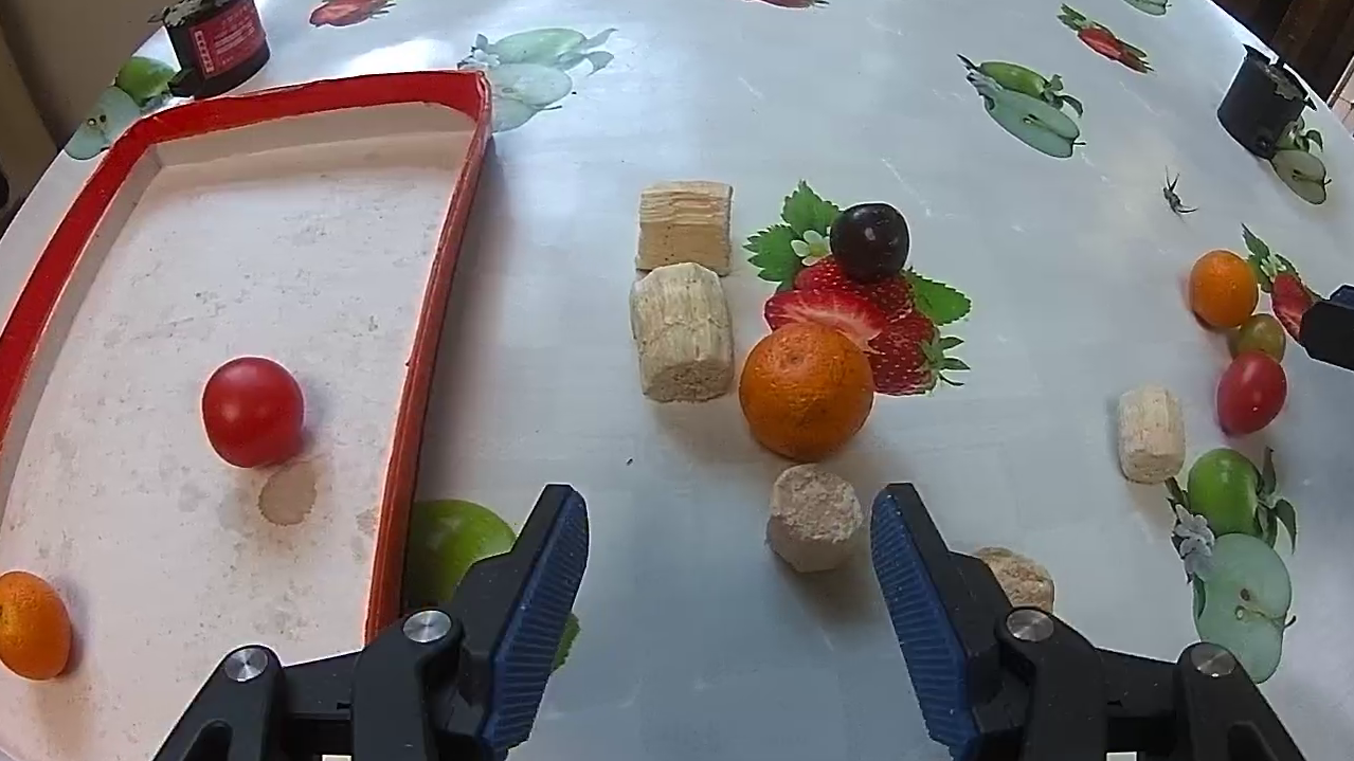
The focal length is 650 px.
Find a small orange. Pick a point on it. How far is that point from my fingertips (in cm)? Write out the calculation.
Where the fingertips would meet: at (725, 500), depth: about 13.1 cm
Small orange: at (804, 387), depth: about 16.3 cm
Forward = object depth - fingertip depth = 16.3 - 13.1 = 3.2 cm
Right of the fingertips: about 2.0 cm
Down from the fingertips: about -2.0 cm
Total distance = sqrt(forward^2 + right^2 + down^2) = sqrt(3.2^2 + 2.0^2 + (-2.0)^2) = 4.3 cm
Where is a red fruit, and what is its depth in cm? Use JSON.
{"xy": [1250, 387], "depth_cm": 18.6}
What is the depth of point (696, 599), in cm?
15.5
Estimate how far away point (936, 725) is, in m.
0.073
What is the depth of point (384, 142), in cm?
24.4
